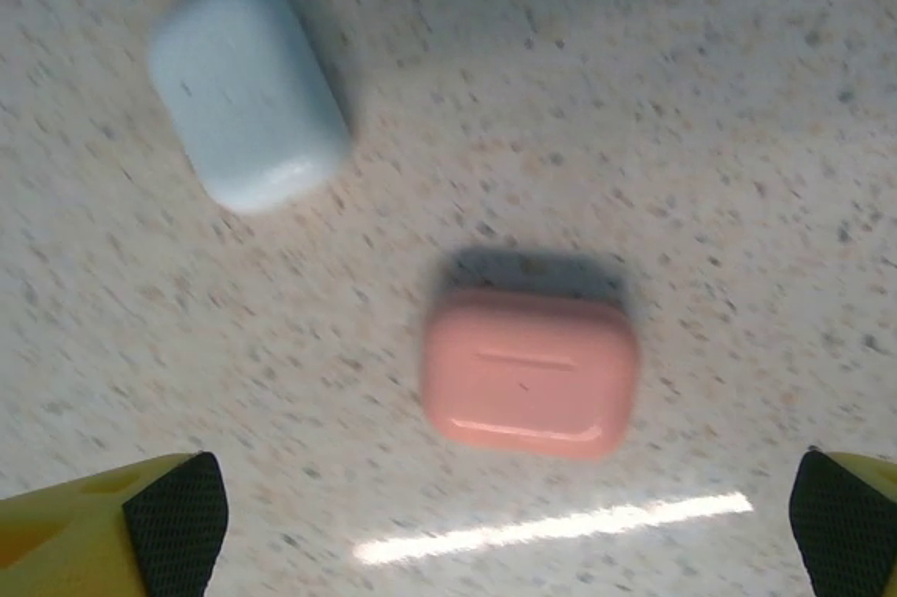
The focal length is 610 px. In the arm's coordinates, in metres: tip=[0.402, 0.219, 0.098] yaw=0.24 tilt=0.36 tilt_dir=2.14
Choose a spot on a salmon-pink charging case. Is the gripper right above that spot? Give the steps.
Salmon-pink charging case: pixel (531, 373)
Going straight down, the gripper lands at: (534, 362)
Gap right in the picture ~ -0.001 m
Gap up in the picture ~ -0.003 m
Picture right, in the arm's axes = (cos(yaw), sin(yaw)) = (cos(0.24), sin(0.24)) = (0.971, 0.238)
Picture up, in the arm's axes = (-sin(yaw), cos(yaw)) = (-0.238, 0.971)
Move = gap right * picture right + gap up * picture up = -0.001 * (0.971, 0.238) + (-0.003) * (-0.238, 0.971) = (0.000, -0.003) m
New position = tip + move = (0.402, 0.219) + (0.000, -0.003) = (0.402, 0.216) m
Length of the move = sqrt(0.000**2 + (-0.003)**2) = 0.003 m
Lined up (within 0.02 m)? 0.003 < 0.02, so yes
